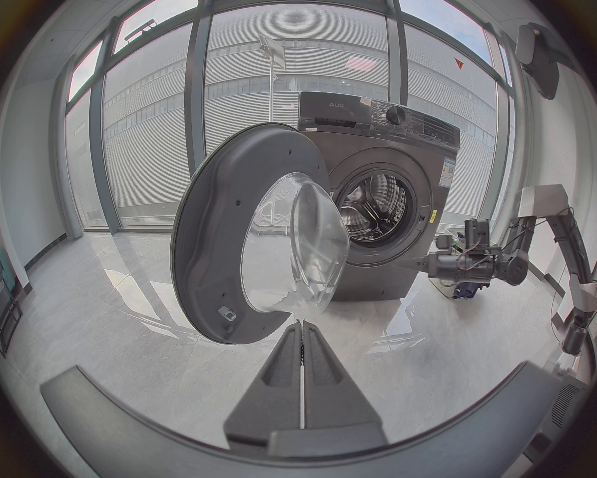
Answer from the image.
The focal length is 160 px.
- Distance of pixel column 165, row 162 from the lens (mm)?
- 1083 millimeters
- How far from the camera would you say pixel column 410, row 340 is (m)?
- 0.552 meters
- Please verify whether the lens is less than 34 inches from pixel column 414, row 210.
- Yep
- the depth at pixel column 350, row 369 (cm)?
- 47.9 centimeters
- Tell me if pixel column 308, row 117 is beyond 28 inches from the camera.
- Nope
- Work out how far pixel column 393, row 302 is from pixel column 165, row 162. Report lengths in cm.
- 193.1 centimeters
